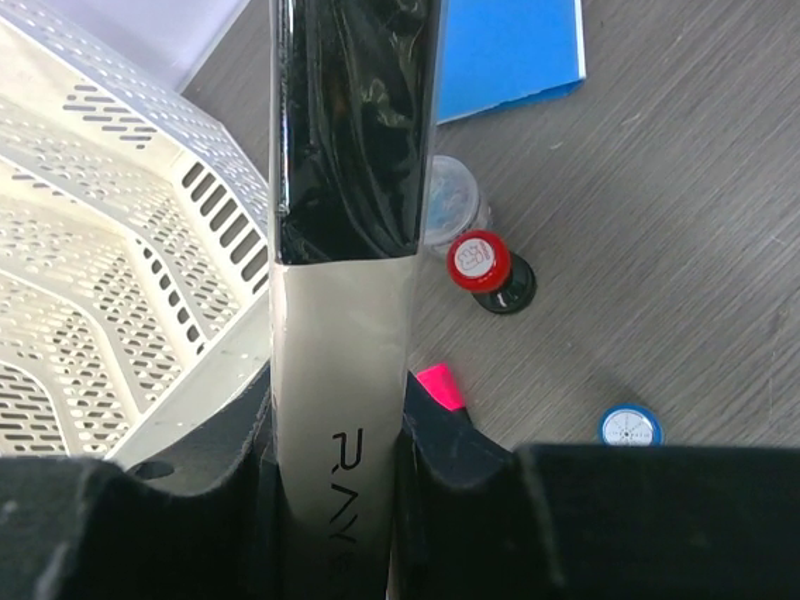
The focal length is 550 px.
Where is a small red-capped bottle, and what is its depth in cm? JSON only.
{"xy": [500, 280], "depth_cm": 31.6}
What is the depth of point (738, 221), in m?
0.316
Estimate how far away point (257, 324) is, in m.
0.392
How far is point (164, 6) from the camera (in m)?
0.577
